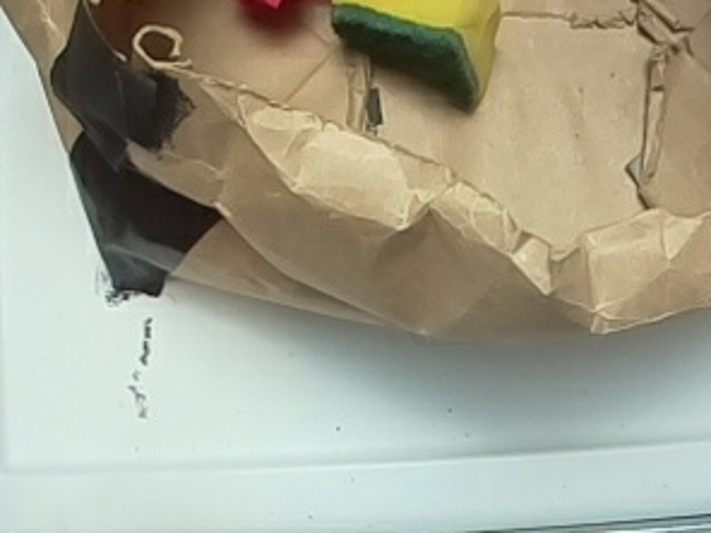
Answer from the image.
Is pixel [99, 282] out past 60 centimetres from the camera? Format: JSON -> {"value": false}
Report the depth value at pixel [584, 274]. [cm] Format: JSON -> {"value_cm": 20}
what is distance of pixel [505, 169] to the camera
[cm] Format: JSON -> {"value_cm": 31}
Give me the direct distance from pixel [697, 54] to pixel [229, 39]. [cm] Format: JSON -> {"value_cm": 19}
How far away from the viewer does pixel [697, 54] sit in cm? Format: JSON -> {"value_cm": 31}
How far off is pixel [565, 145] from whoever took this picture in cm? Format: JSON -> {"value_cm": 31}
